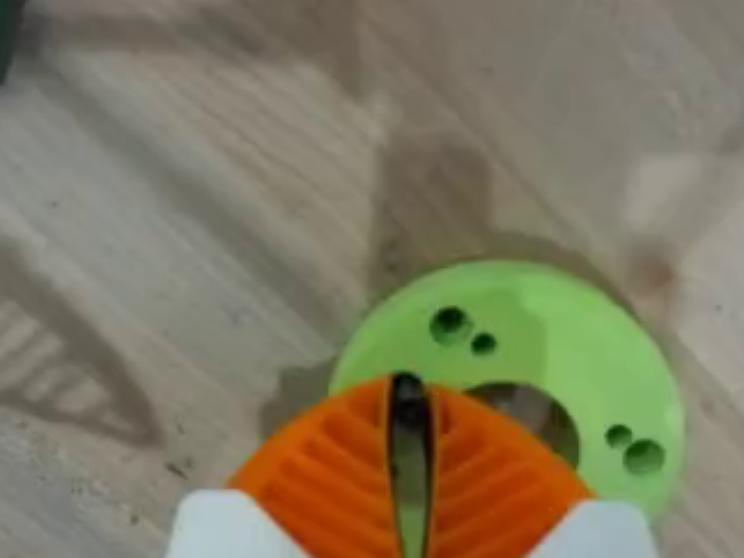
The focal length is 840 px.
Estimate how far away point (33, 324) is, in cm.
21.7
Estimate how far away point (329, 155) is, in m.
0.200
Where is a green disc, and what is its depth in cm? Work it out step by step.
Pixel: (499, 322)
Edge pixels: (382, 305), (683, 425)
Size in the image = √((683 - 382)² + (425 - 305)²) = 324 px
Physical size ≈ 7.7 cm
Depth = focal length × physical size / size in the image = 840 × 7.7 / 324 = 20.0 cm
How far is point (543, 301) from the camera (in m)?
0.194
